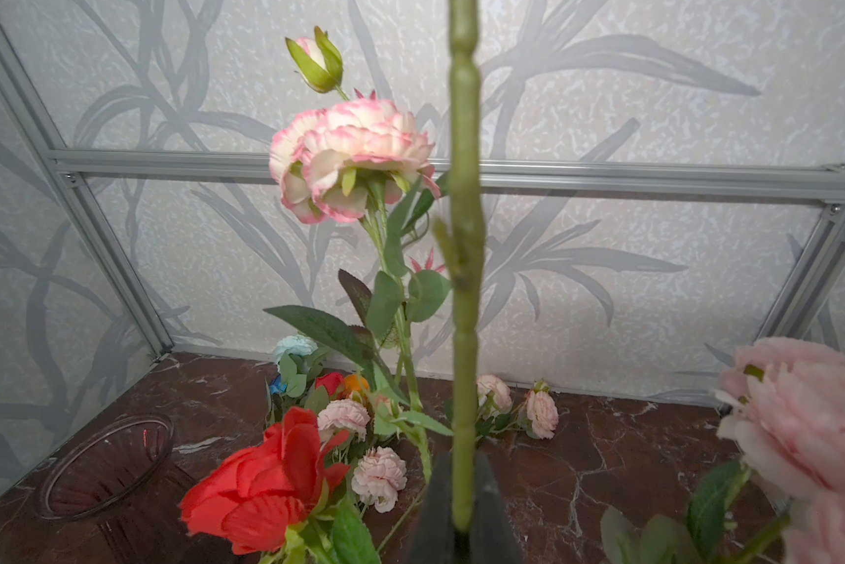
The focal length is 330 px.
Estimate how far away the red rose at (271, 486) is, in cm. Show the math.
Actual size ≈ 4.8 cm
Opposite edges: (240, 450), (300, 520)
Size in pixels = √((300 − 240)² + (520 − 450)²) = 92 px
Distance = focal length × actual size ÷ size in pixels = 330 × 4.8 ÷ 92 = 17.2 cm
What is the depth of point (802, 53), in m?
0.38
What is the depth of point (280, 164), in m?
0.22
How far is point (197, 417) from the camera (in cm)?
60.0
